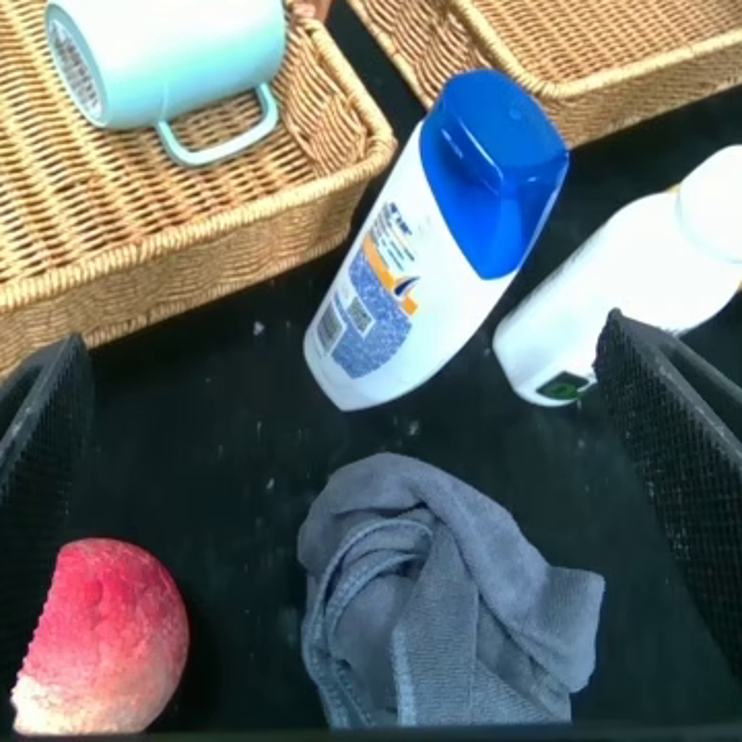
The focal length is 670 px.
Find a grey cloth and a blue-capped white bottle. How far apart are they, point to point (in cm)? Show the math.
Grey cloth: pixel (448, 621), depth ≈ 22.9 cm
Blue-capped white bottle: pixel (448, 235), depth ≈ 20.7 cm
Gap in the image plane ≈ 12.8 cm
Depth gap = 22.9 − 20.7 = 2.2 cm
Distance = √(gap in the image plane² + depth gap²) = √(12.8² + 2.2²) = 13.0 cm
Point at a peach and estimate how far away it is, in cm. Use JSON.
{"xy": [108, 650], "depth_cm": 19.9}
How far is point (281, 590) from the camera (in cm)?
28.2
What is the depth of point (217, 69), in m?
0.324
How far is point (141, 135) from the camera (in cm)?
35.5
